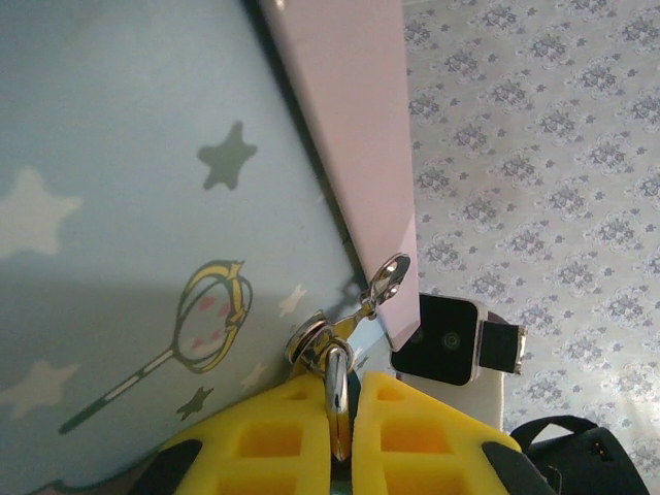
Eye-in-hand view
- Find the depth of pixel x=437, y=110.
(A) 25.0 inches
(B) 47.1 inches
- (A) 25.0 inches
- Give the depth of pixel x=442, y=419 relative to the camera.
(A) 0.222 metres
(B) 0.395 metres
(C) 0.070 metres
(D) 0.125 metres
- (C) 0.070 metres
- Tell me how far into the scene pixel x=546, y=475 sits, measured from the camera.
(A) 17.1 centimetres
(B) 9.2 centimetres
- (A) 17.1 centimetres
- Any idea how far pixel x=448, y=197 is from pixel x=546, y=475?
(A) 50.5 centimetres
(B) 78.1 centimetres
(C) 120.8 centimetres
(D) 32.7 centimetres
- (A) 50.5 centimetres
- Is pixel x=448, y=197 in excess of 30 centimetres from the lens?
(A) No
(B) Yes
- (B) Yes
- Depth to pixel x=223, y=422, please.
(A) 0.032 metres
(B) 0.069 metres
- (B) 0.069 metres
